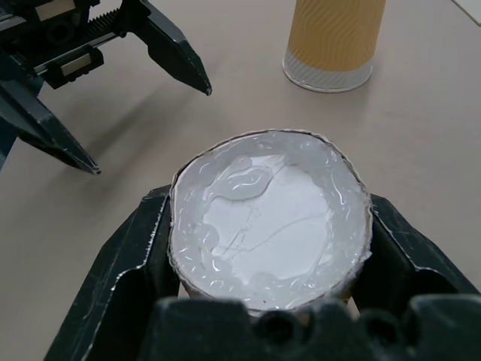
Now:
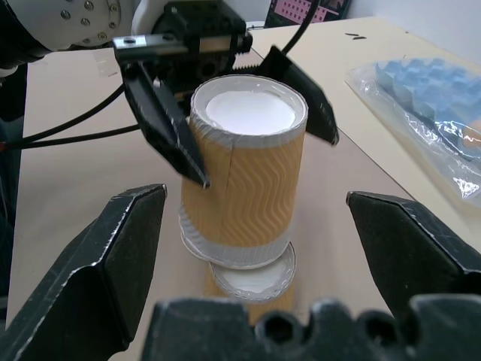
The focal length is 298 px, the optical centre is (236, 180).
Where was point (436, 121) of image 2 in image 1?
out of view
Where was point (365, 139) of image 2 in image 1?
out of view
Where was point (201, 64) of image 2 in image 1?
moved
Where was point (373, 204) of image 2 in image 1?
on the gripper
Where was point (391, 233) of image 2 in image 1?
on the gripper
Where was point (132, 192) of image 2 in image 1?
on the gripper
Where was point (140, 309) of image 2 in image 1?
on the gripper
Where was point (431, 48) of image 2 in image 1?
out of view
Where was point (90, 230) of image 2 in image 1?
on the gripper
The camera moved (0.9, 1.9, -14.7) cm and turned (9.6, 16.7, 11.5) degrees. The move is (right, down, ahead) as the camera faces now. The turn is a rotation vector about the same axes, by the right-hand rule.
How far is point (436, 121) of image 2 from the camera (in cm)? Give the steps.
Match in image 1: out of view, so can't triangulate
Depth: about 37.5 cm
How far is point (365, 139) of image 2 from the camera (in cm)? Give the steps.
Match in image 1: out of view, so can't triangulate
Depth: about 40.0 cm
